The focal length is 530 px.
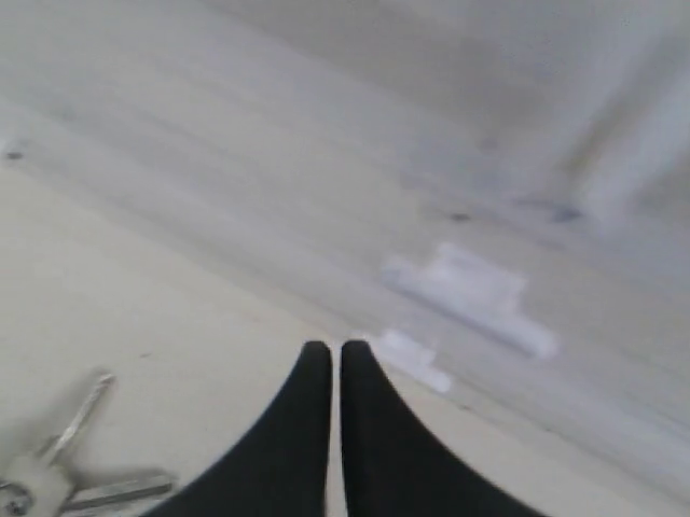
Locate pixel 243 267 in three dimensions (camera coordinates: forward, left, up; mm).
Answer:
(204, 39, -12)

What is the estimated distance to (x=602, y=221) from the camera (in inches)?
8.31

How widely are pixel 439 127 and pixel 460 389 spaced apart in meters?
0.107

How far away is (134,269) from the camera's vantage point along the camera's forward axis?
0.665 feet

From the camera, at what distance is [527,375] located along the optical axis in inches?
7.55

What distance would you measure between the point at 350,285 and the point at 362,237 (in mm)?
20

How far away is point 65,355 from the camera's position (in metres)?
0.191

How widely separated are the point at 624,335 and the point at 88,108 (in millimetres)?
231

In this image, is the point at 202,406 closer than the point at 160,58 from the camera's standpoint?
Yes

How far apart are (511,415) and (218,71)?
182 millimetres

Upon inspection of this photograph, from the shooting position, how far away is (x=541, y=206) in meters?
0.215

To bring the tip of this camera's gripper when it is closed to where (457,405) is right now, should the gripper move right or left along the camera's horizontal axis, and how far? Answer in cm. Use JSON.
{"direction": "right", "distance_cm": 4.1}

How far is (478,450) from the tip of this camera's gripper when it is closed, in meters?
0.088

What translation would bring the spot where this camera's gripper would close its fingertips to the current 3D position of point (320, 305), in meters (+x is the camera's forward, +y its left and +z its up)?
(0.079, 0.008, 0.006)

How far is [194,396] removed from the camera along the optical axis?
0.616ft

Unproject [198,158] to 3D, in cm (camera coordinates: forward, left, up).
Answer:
(21.9, 6.0, 3.2)

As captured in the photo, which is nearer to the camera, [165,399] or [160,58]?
[165,399]

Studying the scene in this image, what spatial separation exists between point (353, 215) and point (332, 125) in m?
0.042

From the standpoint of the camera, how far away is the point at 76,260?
20.3cm

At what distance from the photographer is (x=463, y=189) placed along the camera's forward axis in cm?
21.8

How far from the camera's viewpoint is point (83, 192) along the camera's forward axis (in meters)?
0.213

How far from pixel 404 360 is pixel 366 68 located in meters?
0.128

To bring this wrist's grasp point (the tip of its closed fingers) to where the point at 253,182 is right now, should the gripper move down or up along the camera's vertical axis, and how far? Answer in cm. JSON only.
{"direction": "up", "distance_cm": 5.4}

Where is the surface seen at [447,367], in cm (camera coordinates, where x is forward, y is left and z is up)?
(19.2, -3.8, -4.7)
